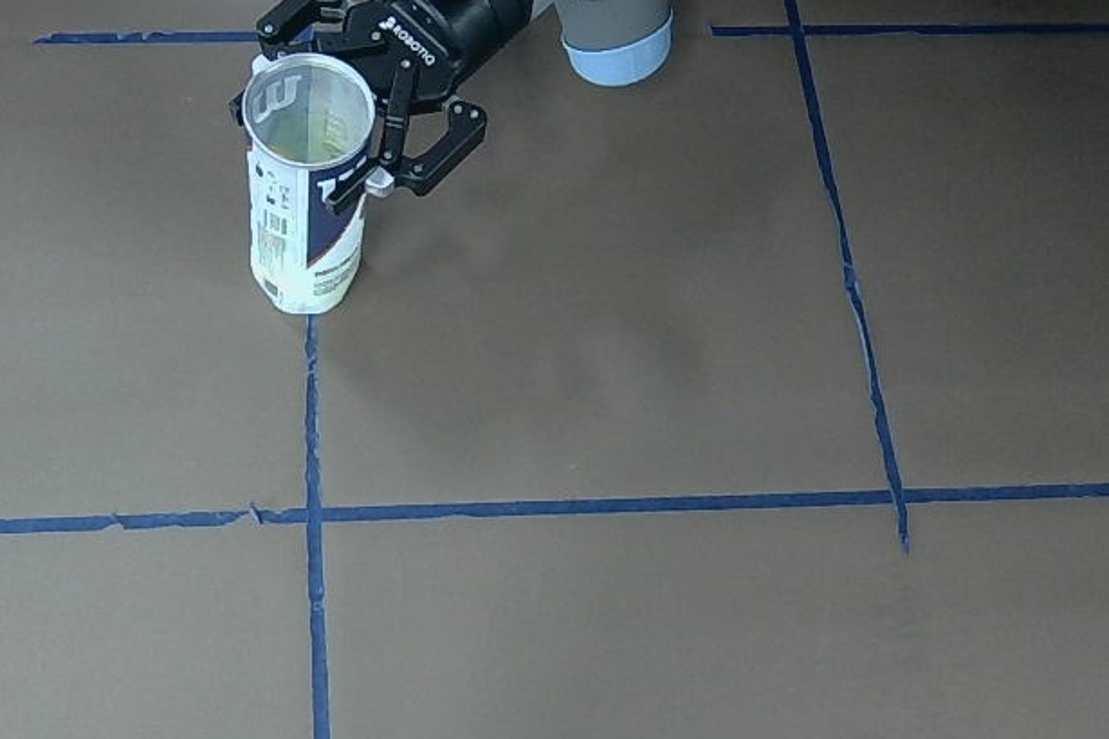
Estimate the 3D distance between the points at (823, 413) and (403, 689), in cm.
35.7
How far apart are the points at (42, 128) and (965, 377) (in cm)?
70.8
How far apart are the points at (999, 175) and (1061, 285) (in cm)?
10.1
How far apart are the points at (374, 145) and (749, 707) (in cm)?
42.6
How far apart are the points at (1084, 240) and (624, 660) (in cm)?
49.6
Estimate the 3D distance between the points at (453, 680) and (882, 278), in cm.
44.1
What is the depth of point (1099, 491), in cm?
86.7
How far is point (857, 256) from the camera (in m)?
0.933
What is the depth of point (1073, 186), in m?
0.968
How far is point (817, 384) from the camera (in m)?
0.889
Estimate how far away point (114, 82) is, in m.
0.966
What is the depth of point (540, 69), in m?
0.988
